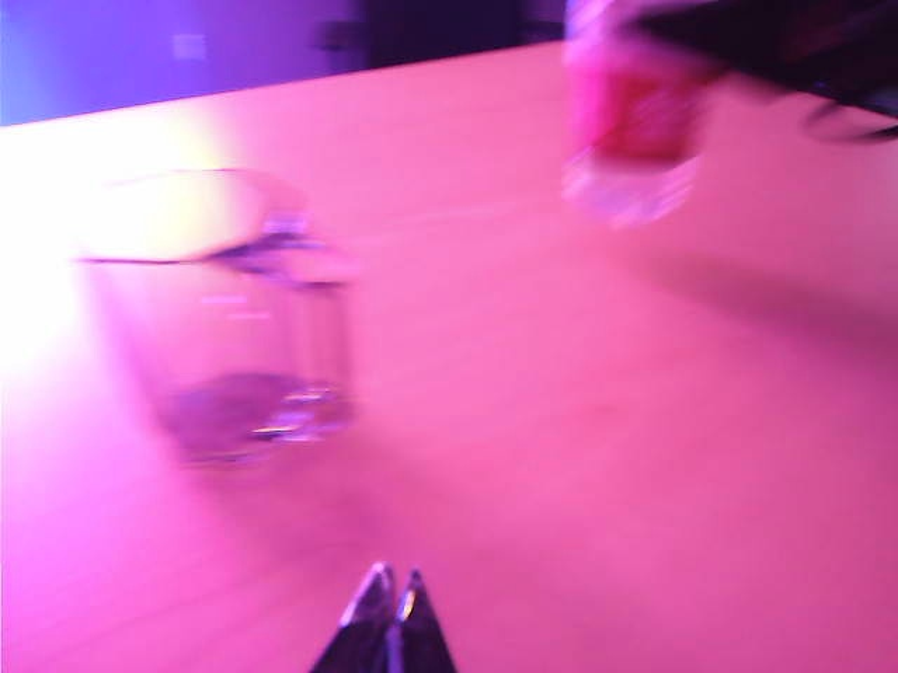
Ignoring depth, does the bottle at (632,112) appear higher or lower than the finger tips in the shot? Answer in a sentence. In the shot, the bottle at (632,112) appears higher than the finger tips.
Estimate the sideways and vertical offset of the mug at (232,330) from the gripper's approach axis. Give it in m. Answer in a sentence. In the gripper's own frame, pointing the fingers straight at the mug at (232,330) calls for a shift of 0.074 m to the left and 0.029 m down.
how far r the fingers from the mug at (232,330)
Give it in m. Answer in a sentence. The distance from the fingertips to the mug at (232,330) is 0.157 m.
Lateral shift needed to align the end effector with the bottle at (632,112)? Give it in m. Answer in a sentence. Measured sideways from the fingers, the position of the bottle at (632,112) is 0.100 m to the right.
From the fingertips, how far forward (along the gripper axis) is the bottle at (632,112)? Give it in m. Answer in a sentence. To be level with the bottle at (632,112), the gripper must still advance 0.303 m.
